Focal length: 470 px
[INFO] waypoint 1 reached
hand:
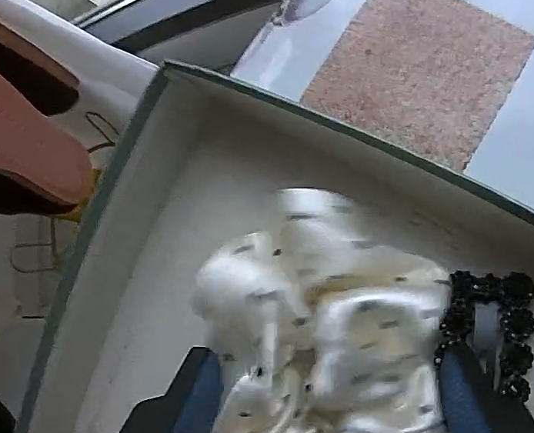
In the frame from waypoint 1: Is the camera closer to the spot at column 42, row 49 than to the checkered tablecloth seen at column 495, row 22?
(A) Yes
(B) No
(B) No
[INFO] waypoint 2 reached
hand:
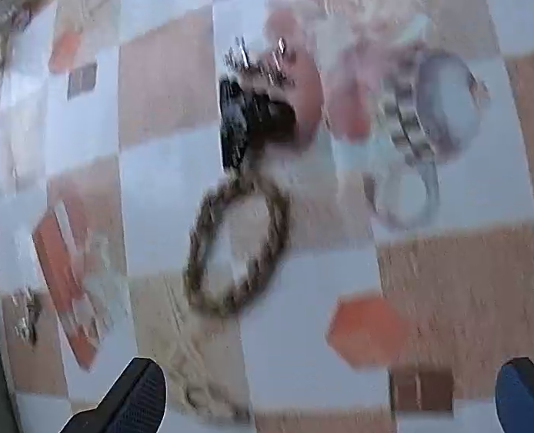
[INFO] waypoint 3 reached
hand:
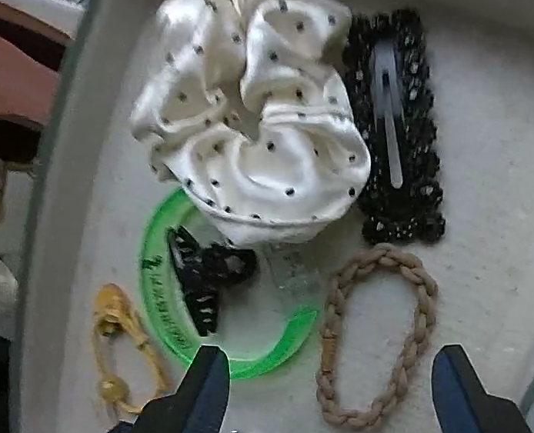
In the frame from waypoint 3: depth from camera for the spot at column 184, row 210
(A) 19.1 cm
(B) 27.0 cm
(A) 19.1 cm
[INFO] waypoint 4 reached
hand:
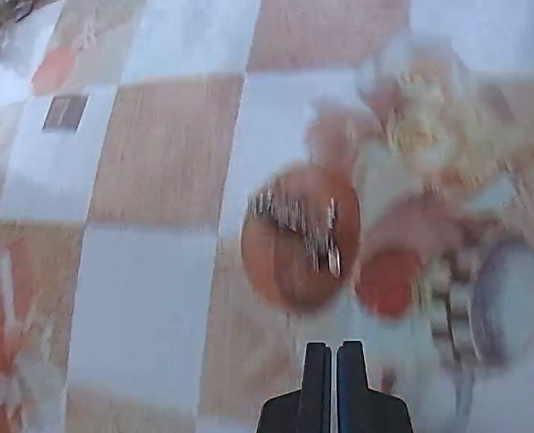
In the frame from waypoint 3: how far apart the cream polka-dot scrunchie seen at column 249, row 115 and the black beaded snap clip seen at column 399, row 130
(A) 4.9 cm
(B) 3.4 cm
(A) 4.9 cm
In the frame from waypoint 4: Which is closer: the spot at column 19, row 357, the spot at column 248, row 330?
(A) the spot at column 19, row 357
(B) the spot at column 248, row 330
(B) the spot at column 248, row 330
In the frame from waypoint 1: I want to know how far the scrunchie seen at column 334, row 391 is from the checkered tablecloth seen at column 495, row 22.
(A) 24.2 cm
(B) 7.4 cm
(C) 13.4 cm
(C) 13.4 cm
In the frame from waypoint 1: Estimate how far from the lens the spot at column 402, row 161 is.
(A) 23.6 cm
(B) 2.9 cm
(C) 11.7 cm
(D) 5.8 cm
(C) 11.7 cm
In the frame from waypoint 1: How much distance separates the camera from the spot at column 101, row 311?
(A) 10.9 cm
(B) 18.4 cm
(B) 18.4 cm
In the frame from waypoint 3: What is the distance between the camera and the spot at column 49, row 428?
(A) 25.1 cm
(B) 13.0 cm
(A) 25.1 cm
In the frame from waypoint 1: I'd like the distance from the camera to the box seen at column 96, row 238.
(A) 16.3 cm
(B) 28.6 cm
(A) 16.3 cm
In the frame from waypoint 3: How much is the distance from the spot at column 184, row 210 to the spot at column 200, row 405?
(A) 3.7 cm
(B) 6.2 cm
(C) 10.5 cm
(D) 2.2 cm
(C) 10.5 cm
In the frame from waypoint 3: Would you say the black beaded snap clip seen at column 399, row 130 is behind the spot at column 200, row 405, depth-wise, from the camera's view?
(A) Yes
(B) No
(A) Yes
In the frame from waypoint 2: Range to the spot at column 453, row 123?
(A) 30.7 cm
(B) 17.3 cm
(B) 17.3 cm
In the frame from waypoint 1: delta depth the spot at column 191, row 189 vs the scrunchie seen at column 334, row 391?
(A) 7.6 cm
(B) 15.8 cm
(A) 7.6 cm
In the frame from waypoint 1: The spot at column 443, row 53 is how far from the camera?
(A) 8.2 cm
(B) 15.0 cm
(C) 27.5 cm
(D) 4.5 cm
(B) 15.0 cm
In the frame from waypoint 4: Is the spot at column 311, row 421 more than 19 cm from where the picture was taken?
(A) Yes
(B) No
(B) No
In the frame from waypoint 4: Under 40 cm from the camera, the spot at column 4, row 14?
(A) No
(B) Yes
(B) Yes
